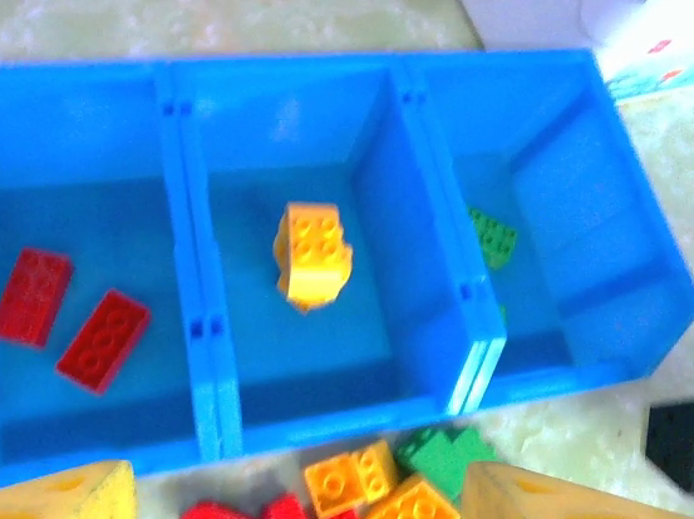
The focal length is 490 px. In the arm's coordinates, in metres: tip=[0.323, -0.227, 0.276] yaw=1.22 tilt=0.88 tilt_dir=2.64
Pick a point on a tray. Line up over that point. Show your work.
Tray: at (197, 326)
Spot straight below the gripper: (232, 473)
Gap right in the image ≈ -0.028 m
Gap up in the image ≈ 0.071 m
Image right, in the arm's axes = (cos(yaw), sin(yaw)) = (cos(1.22), sin(1.22)) = (0.344, 0.939)
Image up, in the arm's axes = (-sin(yaw), cos(yaw)) = (-0.939, 0.344)
Move = gap right × image right + gap up × image up = -0.028 × (0.344, 0.939) + 0.071 × (-0.939, 0.344) = (-0.076, -0.002) m
Target = tip + move = (0.323, -0.227) + (-0.076, -0.002) = (0.247, -0.229) m
Distance to move = √((-0.076)² + (-0.002)²) = 0.076 m
Lined up before the move (within 0.02 m)? 0.076 ≥ 0.02, so no
